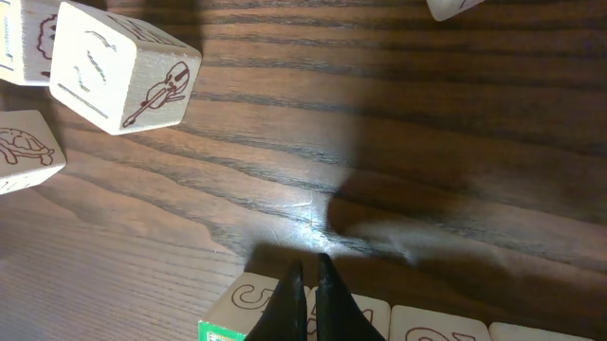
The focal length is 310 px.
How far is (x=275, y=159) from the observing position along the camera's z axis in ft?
0.36

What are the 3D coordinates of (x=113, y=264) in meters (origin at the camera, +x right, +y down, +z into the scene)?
(-0.096, 0.049, 0.156)

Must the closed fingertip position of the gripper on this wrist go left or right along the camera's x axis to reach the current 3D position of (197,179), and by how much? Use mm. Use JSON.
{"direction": "left", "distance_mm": 42}

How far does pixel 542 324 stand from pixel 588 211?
0.125ft

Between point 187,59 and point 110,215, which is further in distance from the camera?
point 110,215

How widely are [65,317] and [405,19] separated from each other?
23.5 cm

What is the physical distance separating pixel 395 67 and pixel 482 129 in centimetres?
3.0

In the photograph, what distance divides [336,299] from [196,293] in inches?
3.82

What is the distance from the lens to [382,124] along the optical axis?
0.10m

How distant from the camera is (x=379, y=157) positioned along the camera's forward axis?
0.324 feet

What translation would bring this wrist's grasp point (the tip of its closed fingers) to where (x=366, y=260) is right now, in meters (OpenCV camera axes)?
(0.024, -0.003, 0.014)

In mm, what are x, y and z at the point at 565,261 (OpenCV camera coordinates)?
(77, 27, 88)

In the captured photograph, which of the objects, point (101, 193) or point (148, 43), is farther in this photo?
point (101, 193)

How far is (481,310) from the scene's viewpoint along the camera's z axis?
9.9cm

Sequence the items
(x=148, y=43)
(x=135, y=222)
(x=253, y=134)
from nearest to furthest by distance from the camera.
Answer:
(x=148, y=43), (x=253, y=134), (x=135, y=222)

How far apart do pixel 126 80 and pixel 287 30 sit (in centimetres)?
5.1

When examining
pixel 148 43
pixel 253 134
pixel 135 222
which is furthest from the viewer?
pixel 135 222

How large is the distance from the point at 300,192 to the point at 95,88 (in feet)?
0.24

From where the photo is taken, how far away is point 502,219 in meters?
0.09

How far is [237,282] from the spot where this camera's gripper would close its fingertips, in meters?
0.04

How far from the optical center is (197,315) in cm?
14.4

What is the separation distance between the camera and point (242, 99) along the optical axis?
0.11 m

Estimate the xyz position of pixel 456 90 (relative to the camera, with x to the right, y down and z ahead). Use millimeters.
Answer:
(44, -22, 87)

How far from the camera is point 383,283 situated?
0.11 metres

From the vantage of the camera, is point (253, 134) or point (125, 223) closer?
point (253, 134)

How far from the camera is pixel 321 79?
9.9cm

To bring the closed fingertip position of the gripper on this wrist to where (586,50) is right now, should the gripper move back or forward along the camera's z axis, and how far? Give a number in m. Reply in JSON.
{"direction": "back", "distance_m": 0.019}
